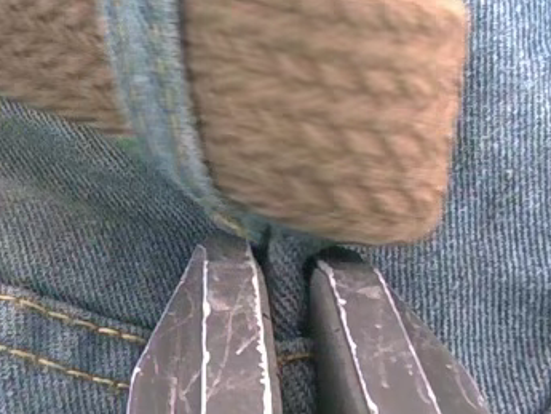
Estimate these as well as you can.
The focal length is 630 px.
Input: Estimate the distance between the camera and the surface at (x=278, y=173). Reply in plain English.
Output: Measured from the camera, the surface at (x=278, y=173) is 8.2 cm away.
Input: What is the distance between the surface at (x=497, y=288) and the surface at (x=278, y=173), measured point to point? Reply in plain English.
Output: Going straight from the surface at (x=497, y=288) to the surface at (x=278, y=173) covers 3.9 cm.
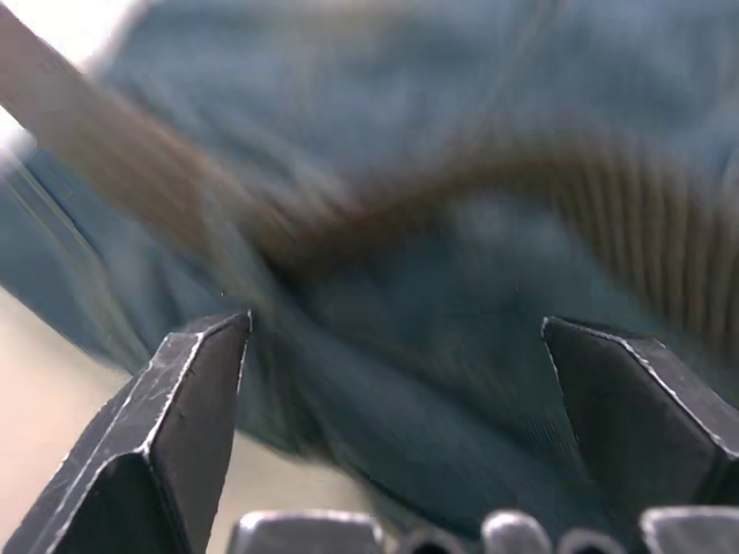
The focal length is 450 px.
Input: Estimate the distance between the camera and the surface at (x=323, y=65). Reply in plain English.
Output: Measured from the camera, the surface at (x=323, y=65) is 17.3 cm away.
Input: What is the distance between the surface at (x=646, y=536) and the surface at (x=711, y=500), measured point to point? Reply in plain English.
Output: Going straight from the surface at (x=646, y=536) to the surface at (x=711, y=500) covers 1.4 cm.
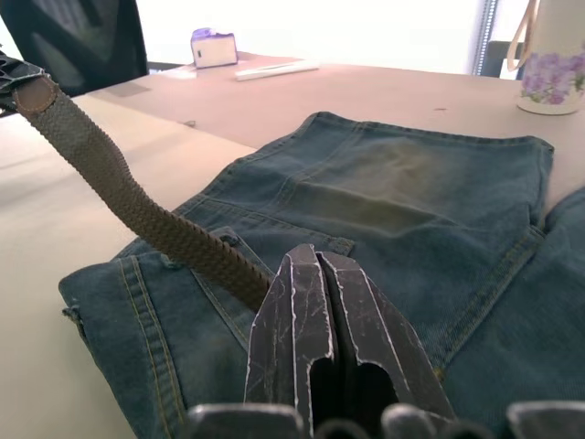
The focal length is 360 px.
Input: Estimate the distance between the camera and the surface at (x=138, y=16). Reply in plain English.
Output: Measured from the camera, the surface at (x=138, y=16) is 91.9 cm away.
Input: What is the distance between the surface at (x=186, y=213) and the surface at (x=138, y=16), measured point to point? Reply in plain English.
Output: Going straight from the surface at (x=186, y=213) to the surface at (x=138, y=16) covers 85.3 cm.
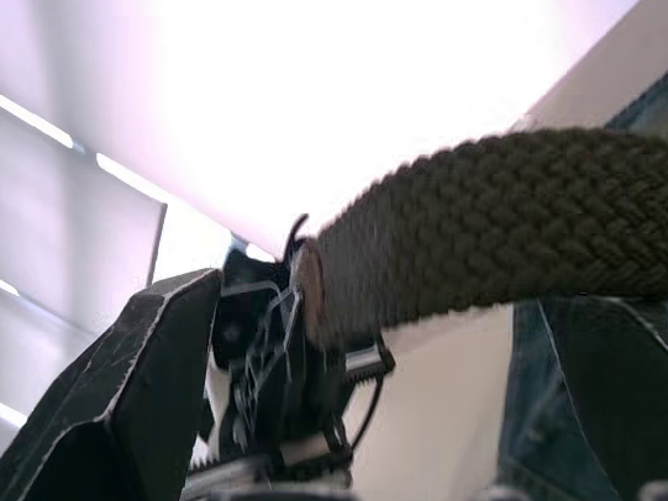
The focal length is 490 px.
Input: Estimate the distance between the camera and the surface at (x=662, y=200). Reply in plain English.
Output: Measured from the camera, the surface at (x=662, y=200) is 6.7 cm away.
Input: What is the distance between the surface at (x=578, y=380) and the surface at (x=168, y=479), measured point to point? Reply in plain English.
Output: Going straight from the surface at (x=578, y=380) to the surface at (x=168, y=479) covers 7.1 cm.
